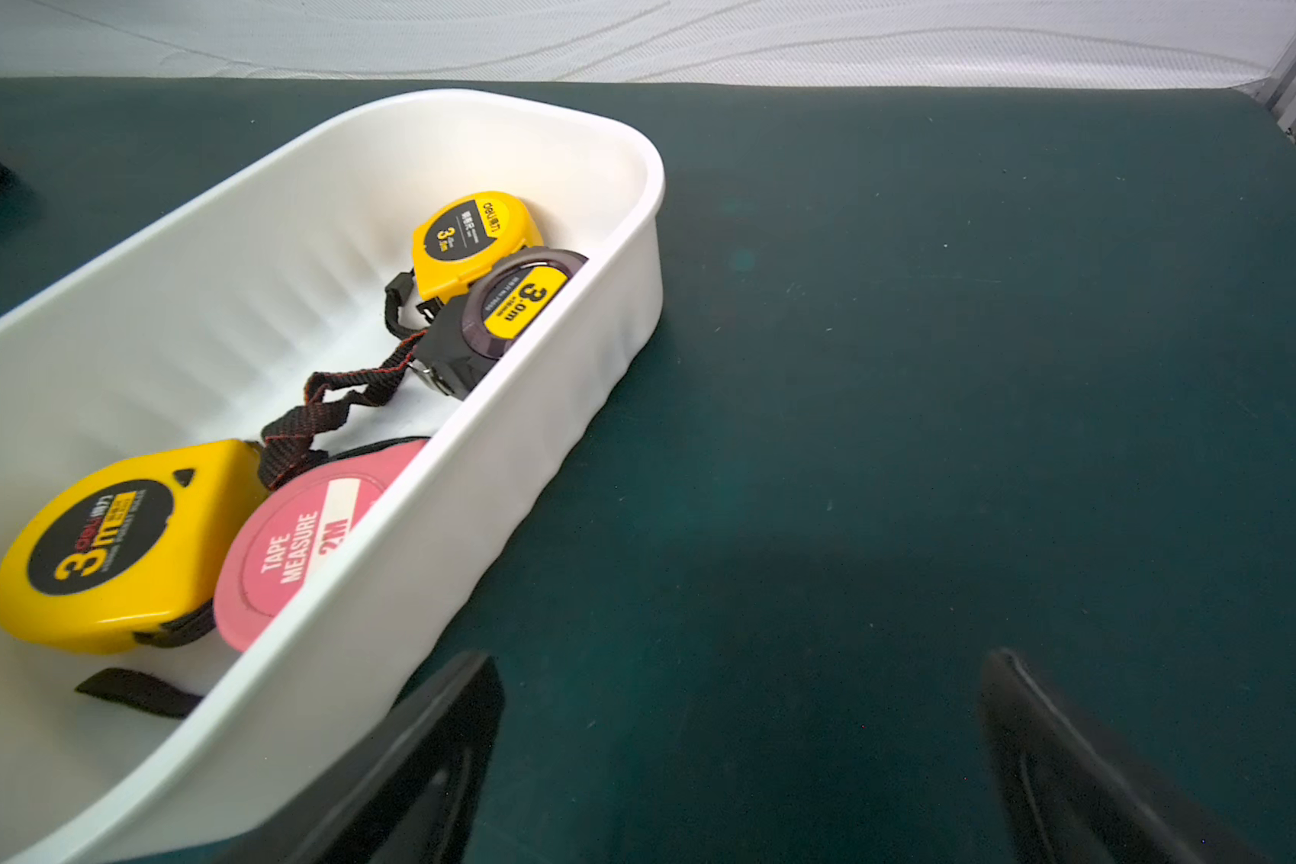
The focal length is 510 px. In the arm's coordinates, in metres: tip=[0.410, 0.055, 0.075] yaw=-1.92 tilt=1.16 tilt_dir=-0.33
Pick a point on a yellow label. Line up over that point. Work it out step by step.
Yellow label: at (536, 290)
Going straight down, the gripper lands at: (734, 746)
Gap right in the picture ~ -0.076 m
Gap up in the picture ~ 0.138 m
Picture right, in the arm's axes = (cos(yaw), sin(yaw)) = (cos(-1.92), sin(-1.92)) = (-0.342, -0.940)
Picture up, in the arm's axes = (-sin(yaw), cos(yaw)) = (0.940, -0.342)
Move = gap right * picture right + gap up * picture up = -0.076 * (-0.342, -0.940) + 0.138 * (0.940, -0.342) = (0.156, 0.024) m
Goal = tip + move = (0.410, 0.055) + (0.156, 0.024) = (0.566, 0.079) m
Length of the move = sqrt(0.156**2 + 0.024**2) = 0.158 m
Already lined up (within 0.02 m)? 0.158 >= 0.02, so no
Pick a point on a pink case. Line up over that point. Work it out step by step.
Pink case: at (302, 522)
Going straight down, the gripper lands at: (734, 746)
Gap right in the picture ~ -0.134 m
Gap up in the picture ~ 0.051 m
Picture right, in the arm's axes = (cos(yaw), sin(yaw)) = (cos(-1.92), sin(-1.92)) = (-0.342, -0.940)
Picture up, in the arm's axes = (-sin(yaw), cos(yaw)) = (0.940, -0.342)
Move = gap right * picture right + gap up * picture up = -0.134 * (-0.342, -0.940) + 0.051 * (0.940, -0.342) = (0.094, 0.109) m
Goal = tip + move = (0.410, 0.055) + (0.094, 0.109) = (0.504, 0.164) m
Length of the move = sqrt(0.094**2 + 0.109**2) = 0.144 m
Already lined up (within 0.02 m)? 0.144 >= 0.02, so no
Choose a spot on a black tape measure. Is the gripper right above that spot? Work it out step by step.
Black tape measure: at (480, 322)
Going straight down, the gripper lands at: (734, 746)
Gap right in the picture ~ -0.095 m
Gap up in the picture ~ 0.125 m
Picture right, in the arm's axes = (cos(yaw), sin(yaw)) = (cos(-1.92), sin(-1.92)) = (-0.342, -0.940)
Picture up, in the arm's axes = (-sin(yaw), cos(yaw)) = (0.940, -0.342)
Move = gap right * picture right + gap up * picture up = -0.095 * (-0.342, -0.940) + 0.125 * (0.940, -0.342) = (0.150, 0.047) m
Goal = tip + move = (0.410, 0.055) + (0.150, 0.047) = (0.560, 0.102) m
Length of the move = sqrt(0.150**2 + 0.047**2) = 0.157 m
Lined up (within 0.02 m)? 0.157 >= 0.02, so no
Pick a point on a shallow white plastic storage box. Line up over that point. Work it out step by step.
Shallow white plastic storage box: at (165, 351)
Going straight down, the gripper lands at: (734, 746)
Gap right in the picture ~ -0.223 m
Gap up in the picture ~ 0.118 m
Picture right, in the arm's axes = (cos(yaw), sin(yaw)) = (cos(-1.92), sin(-1.92)) = (-0.342, -0.940)
Picture up, in the arm's axes = (-sin(yaw), cos(yaw)) = (0.940, -0.342)
Move = gap right * picture right + gap up * picture up = -0.223 * (-0.342, -0.940) + 0.118 * (0.940, -0.342) = (0.187, 0.169) m
Goal = tip + move = (0.410, 0.055) + (0.187, 0.169) = (0.597, 0.224) m
Length of the move = sqrt(0.187**2 + 0.169**2) = 0.252 m
Already lined up (within 0.02 m)? 0.252 >= 0.02, so no
